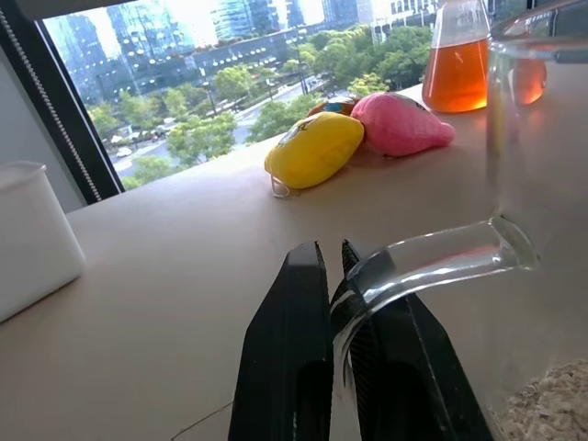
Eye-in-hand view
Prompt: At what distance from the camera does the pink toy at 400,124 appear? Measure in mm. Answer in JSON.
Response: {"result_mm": 339}

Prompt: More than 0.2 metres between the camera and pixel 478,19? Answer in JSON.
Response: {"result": true}

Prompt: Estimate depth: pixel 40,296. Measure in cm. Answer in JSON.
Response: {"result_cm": 27.2}

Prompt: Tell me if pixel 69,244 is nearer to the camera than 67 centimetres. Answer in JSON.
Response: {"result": true}

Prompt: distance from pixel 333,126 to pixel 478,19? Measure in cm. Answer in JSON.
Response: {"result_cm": 20.3}

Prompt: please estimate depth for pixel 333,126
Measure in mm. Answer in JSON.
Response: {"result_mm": 335}

